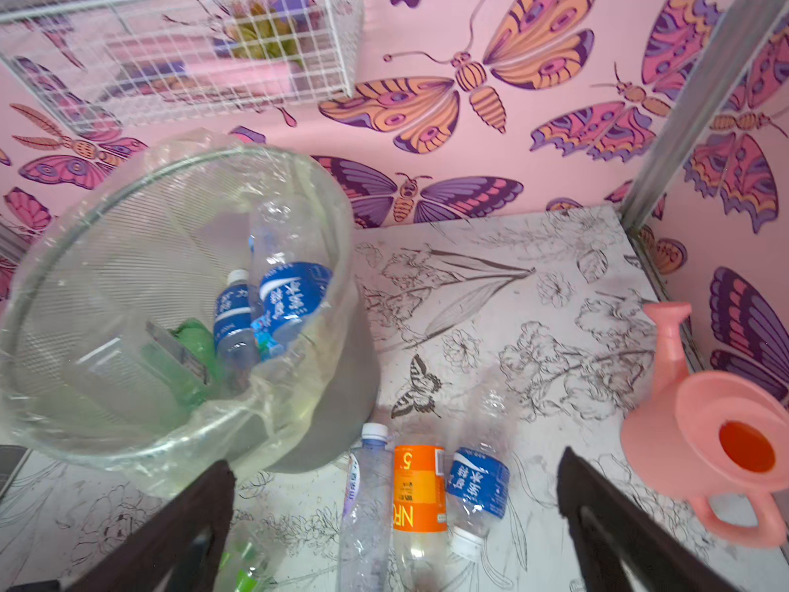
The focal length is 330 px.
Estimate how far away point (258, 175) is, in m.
0.335
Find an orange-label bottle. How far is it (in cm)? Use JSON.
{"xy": [418, 461], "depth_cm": 36.2}
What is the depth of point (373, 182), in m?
0.570
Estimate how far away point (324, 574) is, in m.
0.373
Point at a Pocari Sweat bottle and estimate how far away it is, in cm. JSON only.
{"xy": [478, 484], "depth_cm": 34.5}
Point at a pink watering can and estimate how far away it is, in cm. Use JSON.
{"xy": [711, 438], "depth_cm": 29.3}
